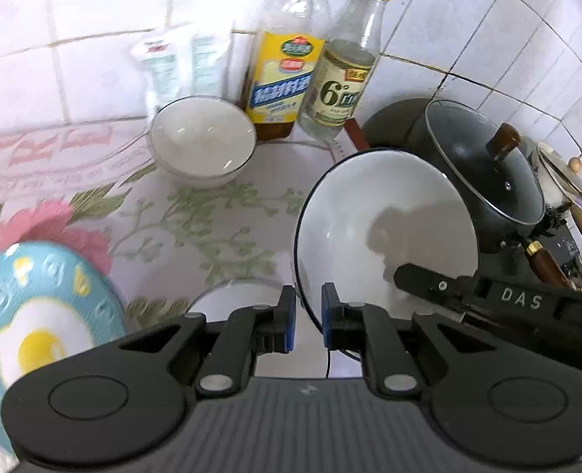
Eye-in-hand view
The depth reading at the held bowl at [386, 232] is 0.199 meters.
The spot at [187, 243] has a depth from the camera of 0.316 meters.
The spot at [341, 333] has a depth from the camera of 0.101 meters.
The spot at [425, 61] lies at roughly 0.425 meters from the camera.
